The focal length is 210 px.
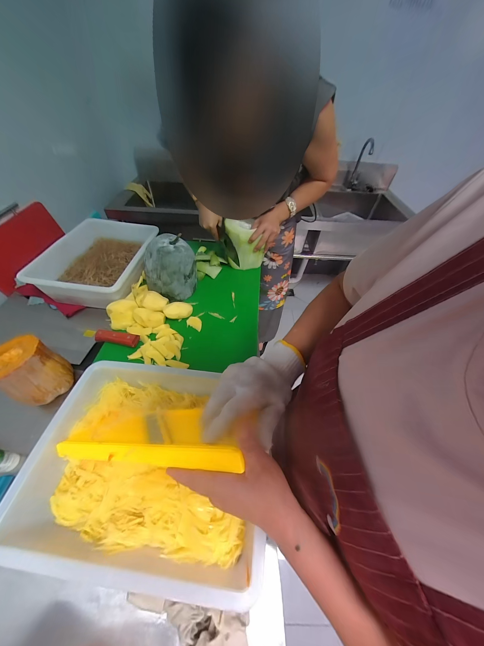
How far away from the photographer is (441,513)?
12.7cm

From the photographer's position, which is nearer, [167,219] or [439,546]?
[439,546]

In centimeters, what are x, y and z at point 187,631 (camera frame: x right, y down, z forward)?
(-7.4, 41.9, 28.3)

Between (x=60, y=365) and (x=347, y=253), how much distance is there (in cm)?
156.6

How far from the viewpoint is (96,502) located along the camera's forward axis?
0.329 m

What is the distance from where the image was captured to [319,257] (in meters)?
1.410

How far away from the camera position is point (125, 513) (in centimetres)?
31.9

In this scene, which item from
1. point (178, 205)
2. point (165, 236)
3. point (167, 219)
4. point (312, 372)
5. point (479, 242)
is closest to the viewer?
point (479, 242)

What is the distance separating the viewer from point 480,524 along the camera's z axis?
0.375 feet

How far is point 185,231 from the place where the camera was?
1295mm

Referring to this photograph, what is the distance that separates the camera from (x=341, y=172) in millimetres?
1493

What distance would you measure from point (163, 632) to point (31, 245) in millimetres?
1214

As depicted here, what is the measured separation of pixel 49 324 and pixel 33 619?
2.012 feet

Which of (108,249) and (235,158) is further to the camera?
(108,249)

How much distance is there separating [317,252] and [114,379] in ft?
4.492

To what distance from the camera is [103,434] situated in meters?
0.342

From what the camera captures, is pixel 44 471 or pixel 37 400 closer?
pixel 44 471

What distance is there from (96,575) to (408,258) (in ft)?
1.610

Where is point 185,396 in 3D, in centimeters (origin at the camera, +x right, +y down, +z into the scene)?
(-12.2, 15.6, 44.6)

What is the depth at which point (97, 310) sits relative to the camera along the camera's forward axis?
2.158ft

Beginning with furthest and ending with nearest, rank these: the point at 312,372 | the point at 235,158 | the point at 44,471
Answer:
the point at 235,158
the point at 44,471
the point at 312,372

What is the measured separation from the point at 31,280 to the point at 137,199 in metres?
1.098

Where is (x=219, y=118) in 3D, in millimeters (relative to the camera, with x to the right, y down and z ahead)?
(-39, -347, 354)
